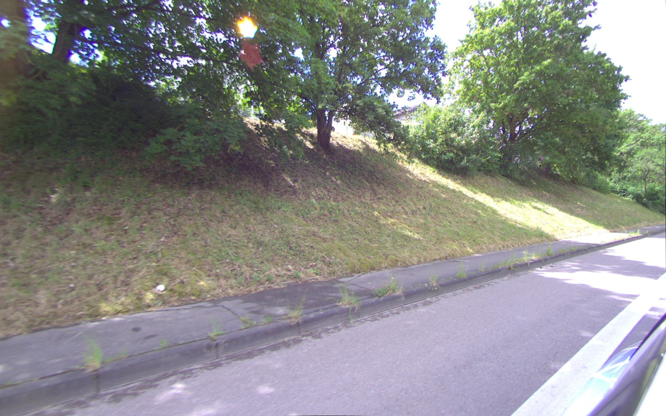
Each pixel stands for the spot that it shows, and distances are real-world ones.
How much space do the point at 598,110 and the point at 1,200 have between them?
31079 mm

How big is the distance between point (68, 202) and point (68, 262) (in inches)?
85.3

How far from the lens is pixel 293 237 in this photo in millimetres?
7341

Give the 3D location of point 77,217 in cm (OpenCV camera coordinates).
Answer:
(-436, 23, 599)

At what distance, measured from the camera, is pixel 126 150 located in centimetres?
881

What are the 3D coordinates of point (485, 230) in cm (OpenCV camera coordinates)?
(561, 89, 1233)

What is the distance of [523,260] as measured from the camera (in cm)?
870

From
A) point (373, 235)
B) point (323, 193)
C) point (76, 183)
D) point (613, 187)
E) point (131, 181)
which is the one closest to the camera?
point (76, 183)

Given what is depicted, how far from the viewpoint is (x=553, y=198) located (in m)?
24.1

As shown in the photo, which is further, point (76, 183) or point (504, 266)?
point (504, 266)

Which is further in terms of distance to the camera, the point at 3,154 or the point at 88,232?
the point at 3,154

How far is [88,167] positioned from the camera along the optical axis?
24.5ft

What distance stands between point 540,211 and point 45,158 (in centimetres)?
2069

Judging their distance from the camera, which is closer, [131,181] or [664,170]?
[131,181]

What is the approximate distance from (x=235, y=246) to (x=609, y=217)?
27.1 metres

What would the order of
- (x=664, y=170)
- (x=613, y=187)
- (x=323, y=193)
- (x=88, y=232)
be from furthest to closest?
(x=613, y=187) > (x=664, y=170) > (x=323, y=193) > (x=88, y=232)

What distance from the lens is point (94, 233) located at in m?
5.64

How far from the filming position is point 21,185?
20.5 ft

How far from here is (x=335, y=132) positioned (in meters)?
17.9

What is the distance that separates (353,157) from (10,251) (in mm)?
12692

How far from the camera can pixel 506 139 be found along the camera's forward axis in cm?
2757

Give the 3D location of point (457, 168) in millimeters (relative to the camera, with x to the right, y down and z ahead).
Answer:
(7744, -2066, 20717)

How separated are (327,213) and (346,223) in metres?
0.68
